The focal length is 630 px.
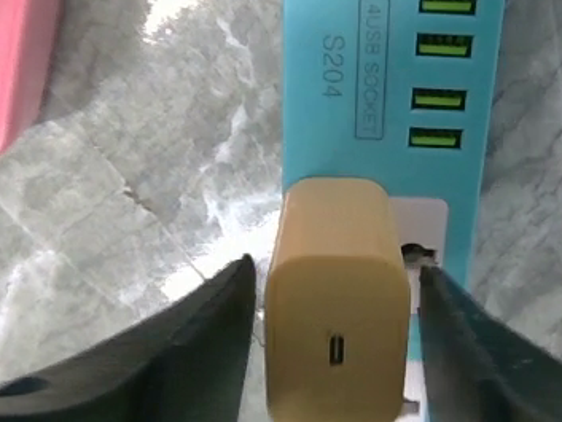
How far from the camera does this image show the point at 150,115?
0.183m

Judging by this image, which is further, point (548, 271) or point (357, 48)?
point (548, 271)

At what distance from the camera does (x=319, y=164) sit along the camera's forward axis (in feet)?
0.491

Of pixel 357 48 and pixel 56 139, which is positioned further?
pixel 56 139

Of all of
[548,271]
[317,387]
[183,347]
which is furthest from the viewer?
[548,271]

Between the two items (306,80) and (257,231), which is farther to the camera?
(257,231)

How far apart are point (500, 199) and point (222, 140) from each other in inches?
3.31

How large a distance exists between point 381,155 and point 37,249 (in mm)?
119

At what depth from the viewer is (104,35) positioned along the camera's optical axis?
0.575ft

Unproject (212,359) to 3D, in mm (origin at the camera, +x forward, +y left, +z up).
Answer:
(113, 12, -26)

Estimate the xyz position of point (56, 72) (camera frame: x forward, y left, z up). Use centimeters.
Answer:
(18.1, 6.2, 3.9)

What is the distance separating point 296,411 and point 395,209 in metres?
0.055

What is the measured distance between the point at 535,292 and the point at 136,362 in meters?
0.144

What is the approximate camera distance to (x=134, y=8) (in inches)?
6.74

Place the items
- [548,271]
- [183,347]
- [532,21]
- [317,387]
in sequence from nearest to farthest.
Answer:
[183,347]
[317,387]
[532,21]
[548,271]

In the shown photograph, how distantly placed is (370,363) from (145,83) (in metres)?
0.104

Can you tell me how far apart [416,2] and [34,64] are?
0.095 meters

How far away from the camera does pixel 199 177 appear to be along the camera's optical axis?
0.621 feet

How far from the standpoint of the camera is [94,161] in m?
0.191

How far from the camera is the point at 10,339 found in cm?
22.3

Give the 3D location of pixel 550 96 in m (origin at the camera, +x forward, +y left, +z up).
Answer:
(0.166, -0.075, 0.032)

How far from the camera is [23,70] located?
15.6 centimetres

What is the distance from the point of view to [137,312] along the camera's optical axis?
212mm
